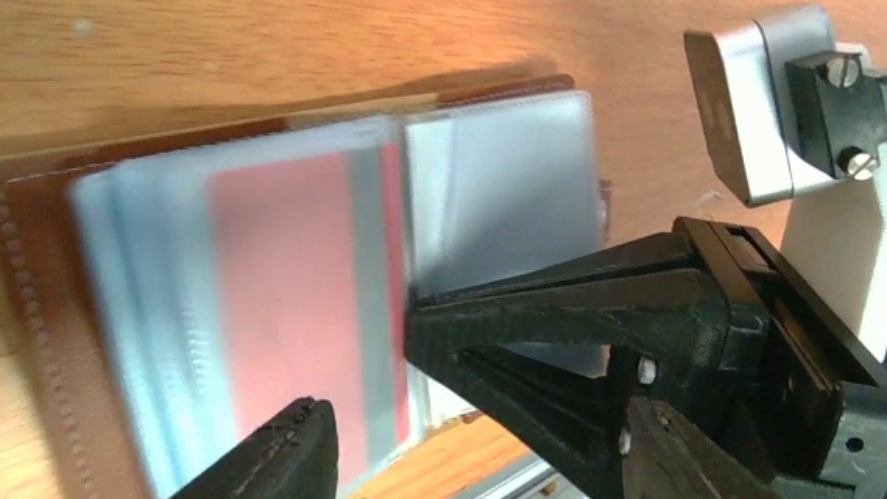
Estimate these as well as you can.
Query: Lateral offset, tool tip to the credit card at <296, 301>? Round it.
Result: 4 cm left to line up with the credit card at <296, 301>.
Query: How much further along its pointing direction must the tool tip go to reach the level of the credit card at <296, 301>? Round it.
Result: The credit card at <296, 301>: 4 cm.
